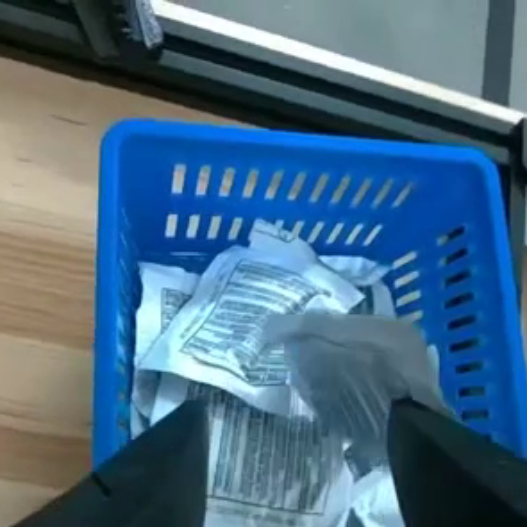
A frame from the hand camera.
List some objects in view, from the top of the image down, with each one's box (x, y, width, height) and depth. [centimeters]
white packet: [139, 222, 224, 192], 15.4 cm
white packet: [320, 255, 77, 63], 19.9 cm
white packet: [130, 263, 70, 175], 16.7 cm

